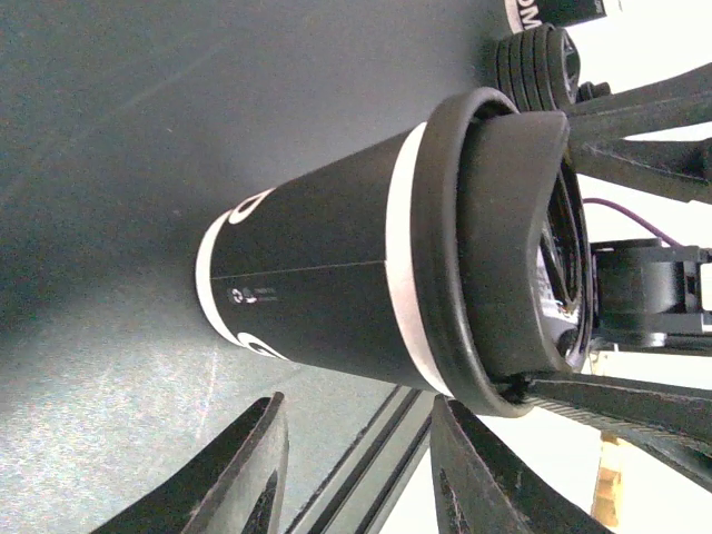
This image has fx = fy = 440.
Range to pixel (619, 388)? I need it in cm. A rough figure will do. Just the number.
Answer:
9
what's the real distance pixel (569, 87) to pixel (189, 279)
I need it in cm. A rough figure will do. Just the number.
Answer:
41
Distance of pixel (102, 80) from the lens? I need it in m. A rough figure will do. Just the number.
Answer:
0.14
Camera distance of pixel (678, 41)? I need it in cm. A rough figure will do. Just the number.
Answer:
53
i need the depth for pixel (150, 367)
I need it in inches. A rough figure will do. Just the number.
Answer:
6
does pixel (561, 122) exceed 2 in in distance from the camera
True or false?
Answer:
true
